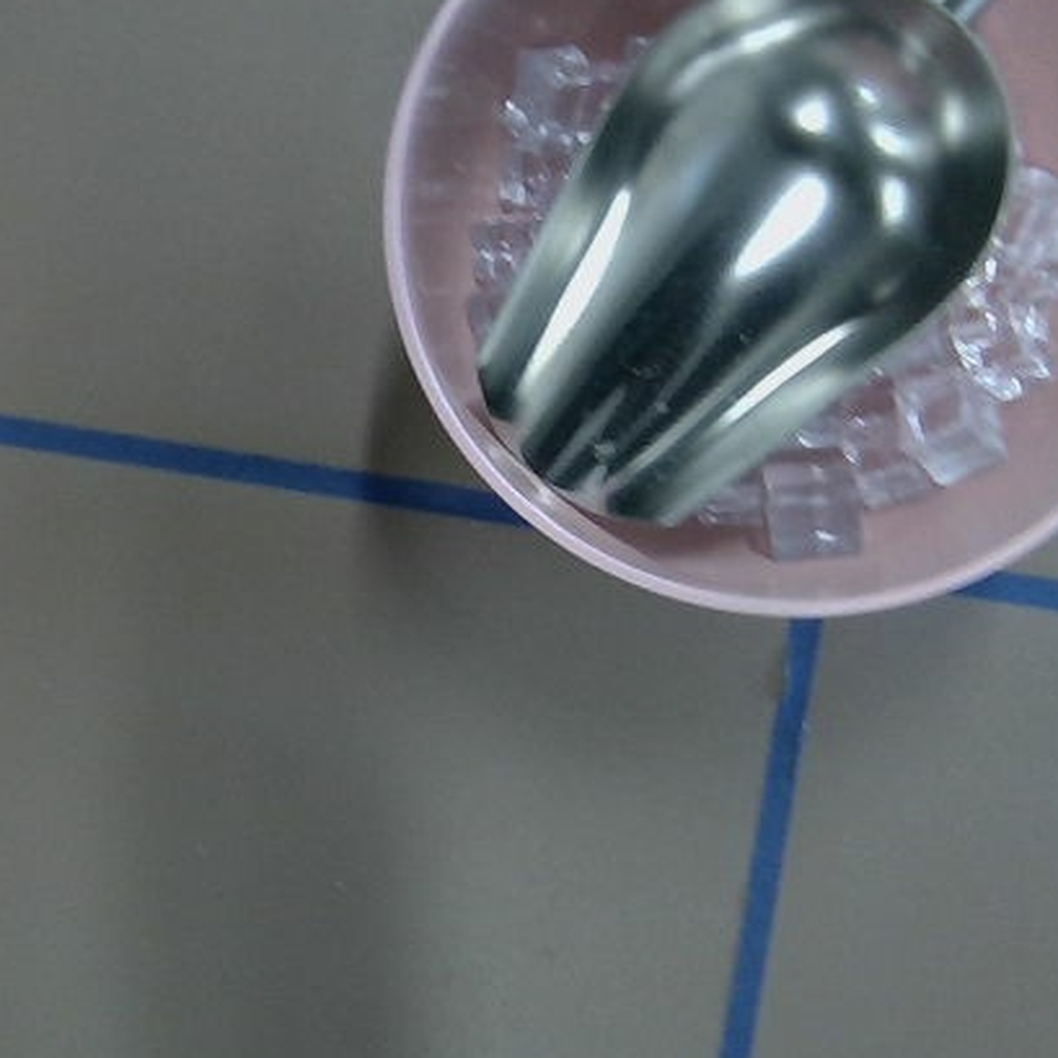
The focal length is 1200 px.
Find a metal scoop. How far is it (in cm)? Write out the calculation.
Pixel: (782, 197)
Opposite edges: (637, 73), (960, 278)
Apparent size = √((960 − 637)² + (278 − 73)²) = 383 px
True size ≈ 9.6 cm
Depth = focal length × true size ÷ apparent size = 1200 × 9.6 ÷ 383 = 30.1 cm
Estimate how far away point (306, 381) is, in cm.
39.1
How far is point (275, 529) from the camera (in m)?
0.390
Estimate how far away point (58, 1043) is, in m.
0.388
